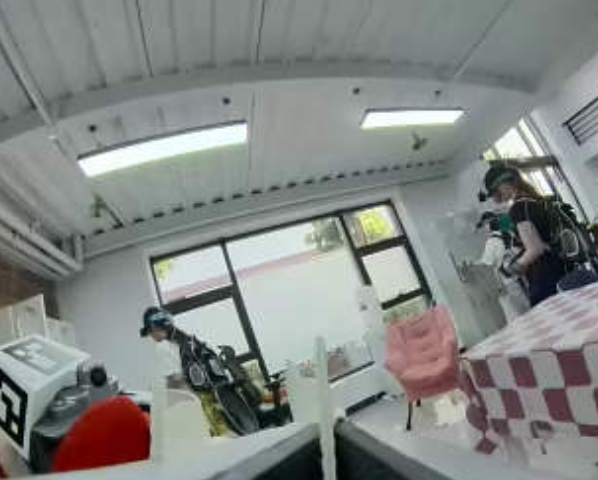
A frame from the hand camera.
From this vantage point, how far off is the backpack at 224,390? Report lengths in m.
around 2.04 meters
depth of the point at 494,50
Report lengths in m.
around 2.28 meters
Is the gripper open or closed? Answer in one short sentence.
I can't tell for sure whether the gripper is open or closed from this view.
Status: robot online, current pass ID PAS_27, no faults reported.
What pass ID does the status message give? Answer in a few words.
PAS_27
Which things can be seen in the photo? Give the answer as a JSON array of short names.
["people wearing headgear and backpacks", "pink armchair", "checkered tablecloth", "windows", "ceiling lights", "red rounded object", "white box with black-and-white markers"]
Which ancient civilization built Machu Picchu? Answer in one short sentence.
Machu Picchu was built by the Inca.
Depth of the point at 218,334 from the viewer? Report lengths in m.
around 3.25 meters
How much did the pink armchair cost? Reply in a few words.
Can't tell from the photo.
